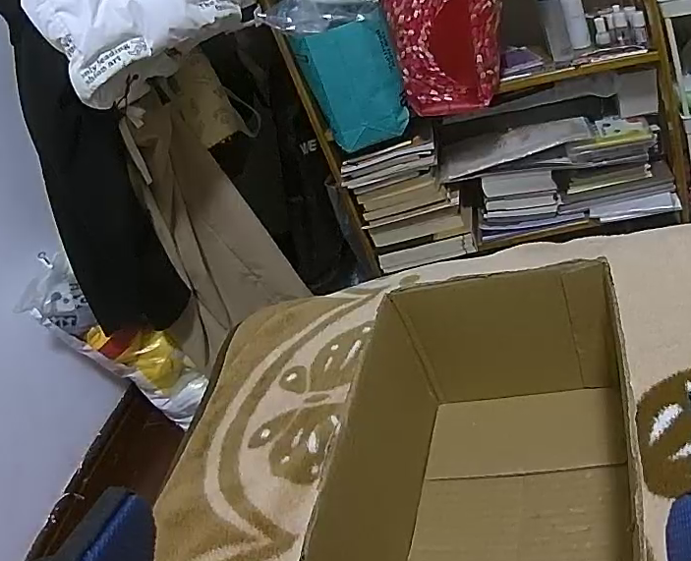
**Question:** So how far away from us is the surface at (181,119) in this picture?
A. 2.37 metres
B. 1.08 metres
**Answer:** B

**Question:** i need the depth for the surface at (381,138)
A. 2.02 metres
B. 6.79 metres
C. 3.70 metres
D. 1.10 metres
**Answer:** D

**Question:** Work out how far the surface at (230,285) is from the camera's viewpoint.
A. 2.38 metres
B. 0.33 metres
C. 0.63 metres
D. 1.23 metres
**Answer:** D

